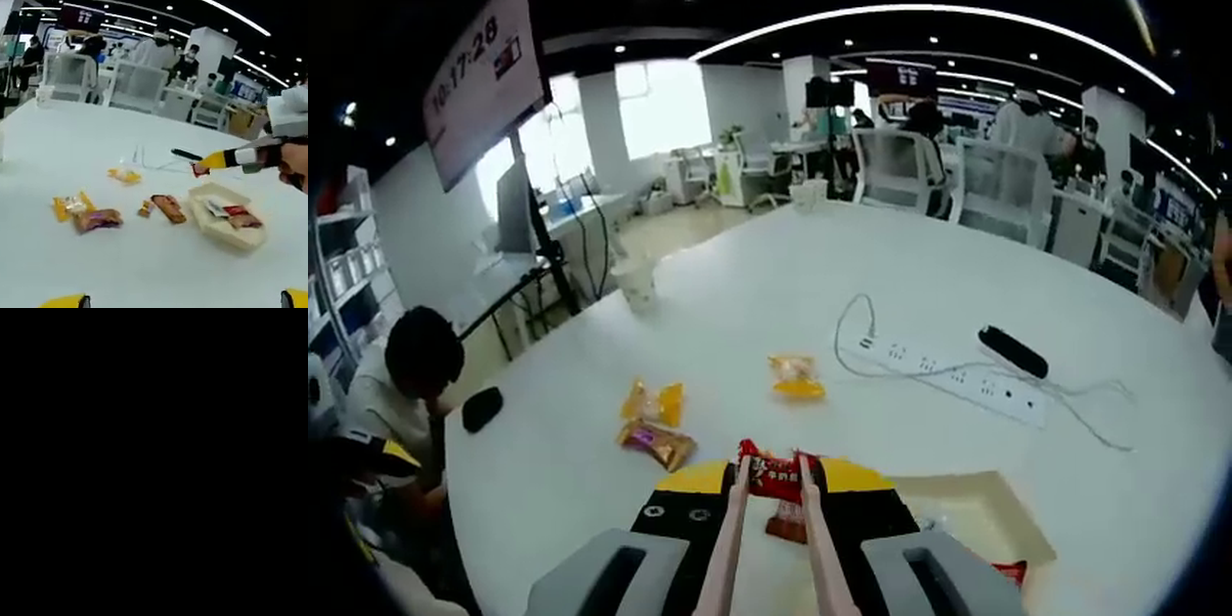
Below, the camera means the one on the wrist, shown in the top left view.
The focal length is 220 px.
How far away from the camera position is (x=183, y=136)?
98.2 centimetres

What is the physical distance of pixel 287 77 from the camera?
5.074m

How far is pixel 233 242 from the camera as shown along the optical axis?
0.384 metres

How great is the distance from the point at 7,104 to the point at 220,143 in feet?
11.527

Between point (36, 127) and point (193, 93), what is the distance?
2970 millimetres

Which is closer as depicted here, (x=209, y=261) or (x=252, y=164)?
(x=252, y=164)

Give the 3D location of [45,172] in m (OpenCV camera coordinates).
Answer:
(-0.251, 0.032, 0.456)

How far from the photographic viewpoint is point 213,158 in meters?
0.328

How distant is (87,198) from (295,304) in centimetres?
38.6

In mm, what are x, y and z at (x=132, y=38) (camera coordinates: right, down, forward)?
(-715, -3426, 5735)

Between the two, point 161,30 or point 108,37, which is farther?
point 108,37

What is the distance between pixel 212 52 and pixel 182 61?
6.785ft

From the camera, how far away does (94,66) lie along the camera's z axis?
1840 millimetres

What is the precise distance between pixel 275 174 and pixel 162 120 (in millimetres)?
630

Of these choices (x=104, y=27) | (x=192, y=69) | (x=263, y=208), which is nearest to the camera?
(x=263, y=208)

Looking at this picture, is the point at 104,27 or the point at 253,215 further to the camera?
the point at 104,27

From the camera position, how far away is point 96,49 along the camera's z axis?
182.8cm

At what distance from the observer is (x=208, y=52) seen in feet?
17.778

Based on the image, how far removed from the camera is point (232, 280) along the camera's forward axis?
0.306 m

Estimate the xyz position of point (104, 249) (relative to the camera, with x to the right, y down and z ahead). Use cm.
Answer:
(-8.1, 14.6, 31.2)

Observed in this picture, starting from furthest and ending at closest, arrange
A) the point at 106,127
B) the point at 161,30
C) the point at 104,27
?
the point at 104,27 → the point at 161,30 → the point at 106,127

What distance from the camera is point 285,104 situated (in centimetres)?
26.6

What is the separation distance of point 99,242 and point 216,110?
3.217 m
